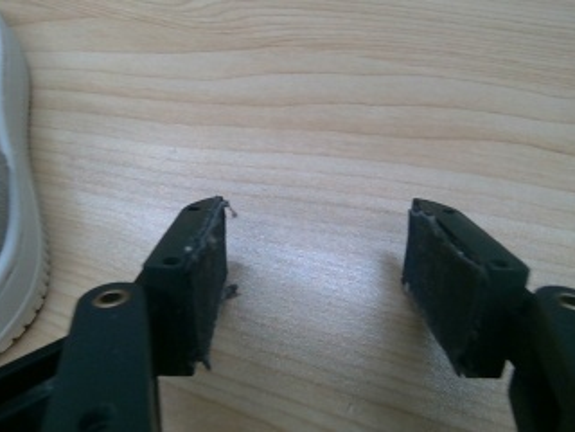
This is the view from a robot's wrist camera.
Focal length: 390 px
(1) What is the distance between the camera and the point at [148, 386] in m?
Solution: about 0.047m
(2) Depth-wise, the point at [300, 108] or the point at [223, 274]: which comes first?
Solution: the point at [223, 274]
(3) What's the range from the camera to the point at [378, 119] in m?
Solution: about 0.139m
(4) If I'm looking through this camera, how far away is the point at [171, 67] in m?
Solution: about 0.150m
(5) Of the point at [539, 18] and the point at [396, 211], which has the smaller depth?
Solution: the point at [396, 211]
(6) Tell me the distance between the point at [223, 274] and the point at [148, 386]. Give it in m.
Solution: about 0.049m
